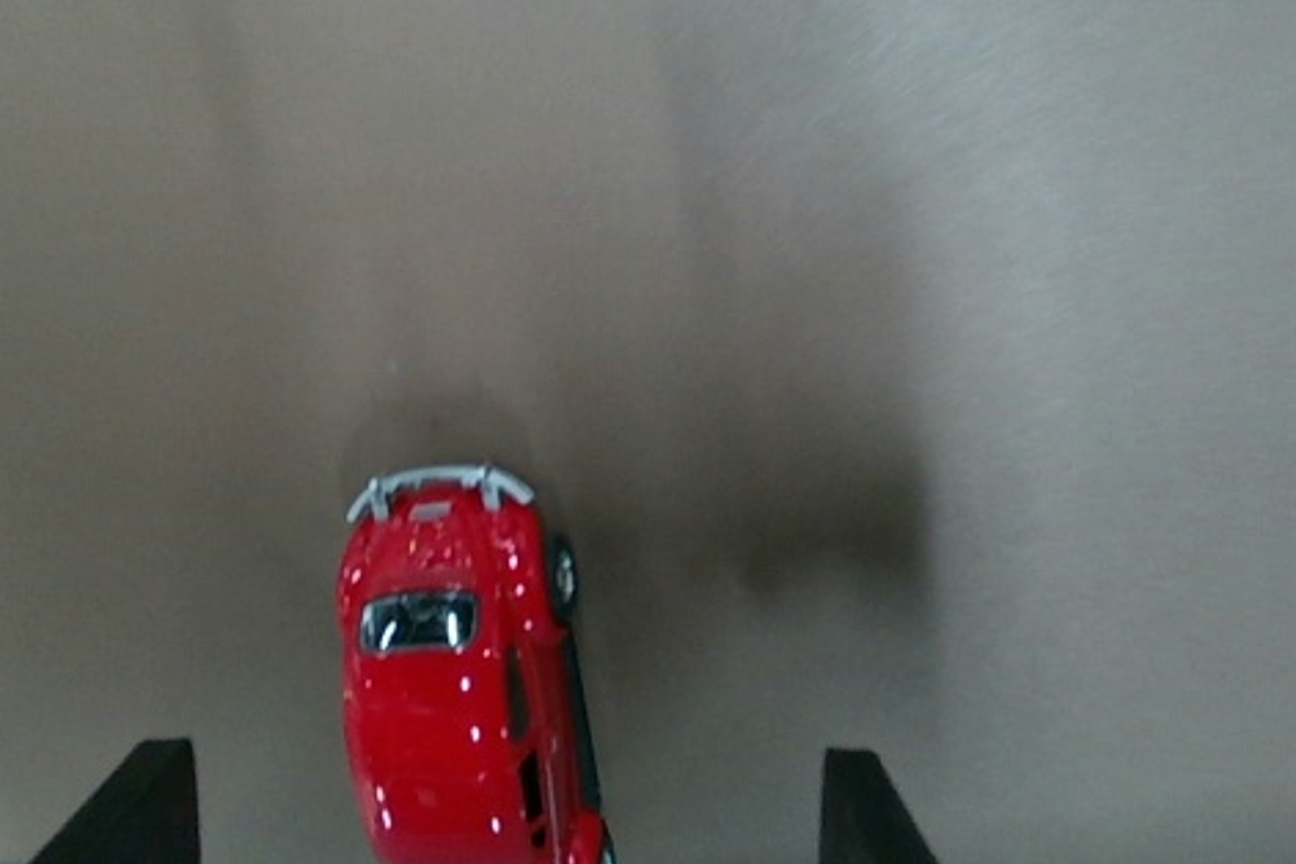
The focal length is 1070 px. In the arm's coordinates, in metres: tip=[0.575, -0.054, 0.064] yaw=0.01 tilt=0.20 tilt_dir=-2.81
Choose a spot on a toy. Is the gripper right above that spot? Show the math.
Toy: at (469, 752)
Where the gripper would land: (597, 606)
Error right in the picture ~ -0.018 m
Error up in the picture ~ -0.015 m
Picture right, in the arm's axes = (cos(yaw), sin(yaw)) = (cos(0.01), sin(0.01)) = (1.000, 0.010)
Picture up, in the arm's axes = (-sin(yaw), cos(yaw)) = (-0.010, 1.000)
Move = error right * picture right + error up * picture up = -0.018 * (1.000, 0.010) + (-0.015) * (-0.010, 1.000) = (-0.018, -0.015) m
New position = tip + move = (0.575, -0.054) + (-0.018, -0.015) = (0.557, -0.069) m
Length of the move = sqrt((-0.018)**2 + (-0.015)**2) = 0.023 m
Lined up (within 0.02 m)? 0.023 >= 0.02, so no
